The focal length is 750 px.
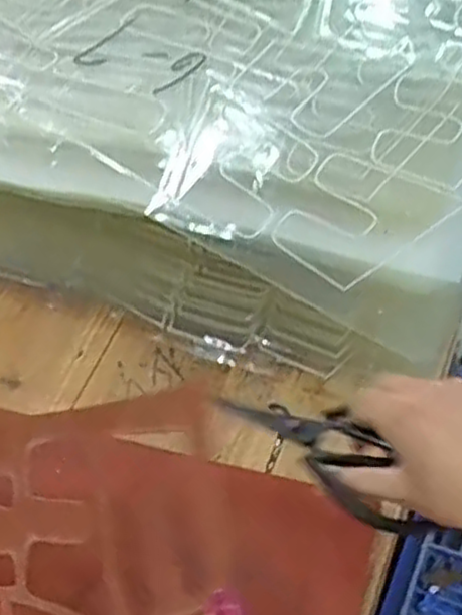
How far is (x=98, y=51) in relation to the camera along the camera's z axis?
0.624m

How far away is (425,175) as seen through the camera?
0.538 m

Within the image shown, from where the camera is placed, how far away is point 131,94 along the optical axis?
1.964 feet

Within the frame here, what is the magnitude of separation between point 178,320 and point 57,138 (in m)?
0.157

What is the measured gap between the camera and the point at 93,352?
596mm

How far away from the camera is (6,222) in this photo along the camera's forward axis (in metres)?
0.675

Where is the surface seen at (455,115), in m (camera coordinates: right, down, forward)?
(0.161, -0.131, 0.562)

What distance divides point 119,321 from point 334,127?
0.219 metres

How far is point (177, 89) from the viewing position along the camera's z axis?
1.957 feet

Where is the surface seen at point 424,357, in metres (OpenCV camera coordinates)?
(0.144, 0.039, 0.553)

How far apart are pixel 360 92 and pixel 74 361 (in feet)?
0.954

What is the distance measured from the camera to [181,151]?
56.3cm

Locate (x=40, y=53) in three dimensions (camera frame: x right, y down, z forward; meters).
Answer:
(-0.144, -0.187, 0.634)

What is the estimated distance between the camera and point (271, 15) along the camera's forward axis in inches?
24.93

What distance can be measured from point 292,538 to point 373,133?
297mm

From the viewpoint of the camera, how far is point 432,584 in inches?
28.60
